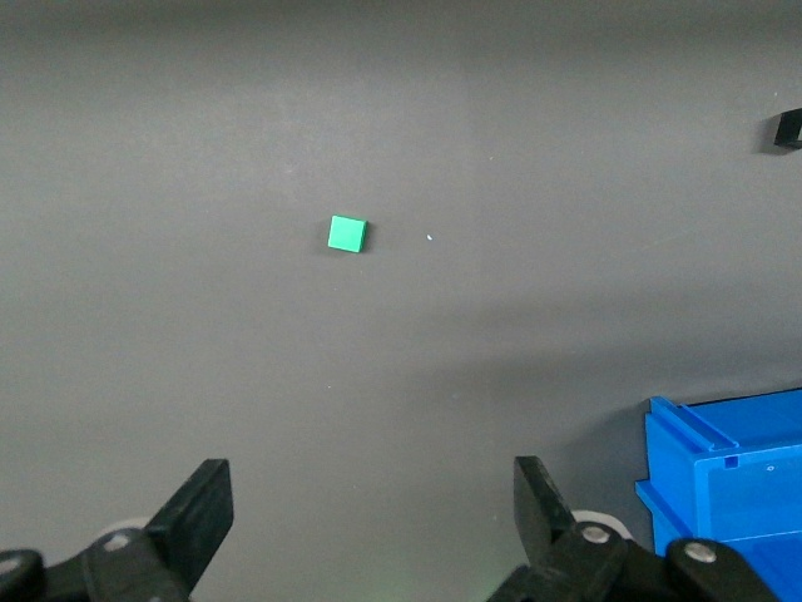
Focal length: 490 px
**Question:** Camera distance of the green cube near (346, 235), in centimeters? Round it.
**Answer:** 55 cm

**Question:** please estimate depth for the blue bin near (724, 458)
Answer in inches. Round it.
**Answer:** 19 in

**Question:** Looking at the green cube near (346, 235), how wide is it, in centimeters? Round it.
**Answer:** 4 cm

